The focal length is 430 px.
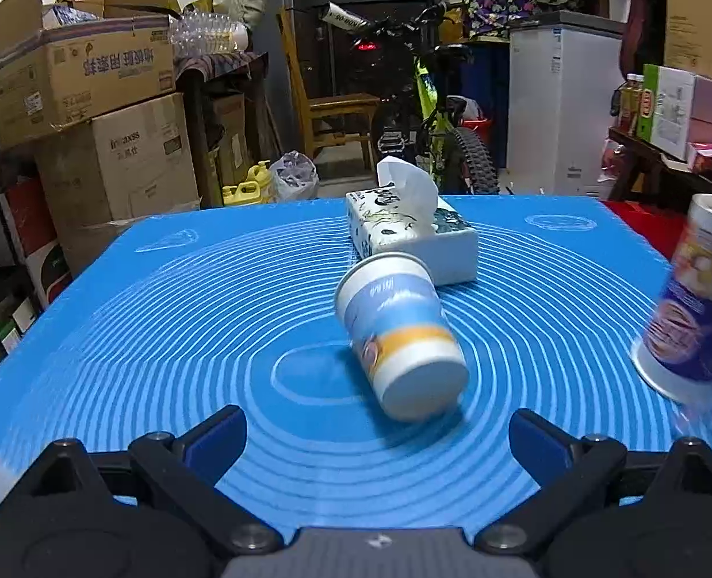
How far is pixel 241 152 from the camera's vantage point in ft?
5.177

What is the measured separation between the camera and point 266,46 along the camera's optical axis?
171.9 cm

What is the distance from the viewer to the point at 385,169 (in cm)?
35.9

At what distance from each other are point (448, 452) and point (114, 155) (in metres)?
0.919

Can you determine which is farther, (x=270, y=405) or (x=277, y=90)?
(x=277, y=90)

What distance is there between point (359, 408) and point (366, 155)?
2.078m

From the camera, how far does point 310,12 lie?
2276mm

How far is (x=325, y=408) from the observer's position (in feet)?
0.796

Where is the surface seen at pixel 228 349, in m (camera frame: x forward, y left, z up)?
(0.297, 0.092, -0.042)

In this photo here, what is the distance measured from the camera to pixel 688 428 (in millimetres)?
186

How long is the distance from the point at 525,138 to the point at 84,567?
1.748 meters

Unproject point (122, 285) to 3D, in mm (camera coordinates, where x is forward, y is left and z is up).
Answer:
(398, 242, 6)

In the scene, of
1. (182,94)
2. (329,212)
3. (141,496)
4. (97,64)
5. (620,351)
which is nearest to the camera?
(141,496)

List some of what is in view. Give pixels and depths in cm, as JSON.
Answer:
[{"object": "counter", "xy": [196, 301], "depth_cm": 35.9}, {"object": "blue-and-orange paper cup", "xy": [400, 335], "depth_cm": 21.4}, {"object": "tissue box", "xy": [414, 232], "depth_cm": 32.4}]

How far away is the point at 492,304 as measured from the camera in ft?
1.049

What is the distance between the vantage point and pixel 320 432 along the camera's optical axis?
22.6 centimetres

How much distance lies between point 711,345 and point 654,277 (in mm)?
172

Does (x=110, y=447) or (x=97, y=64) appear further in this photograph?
(x=97, y=64)
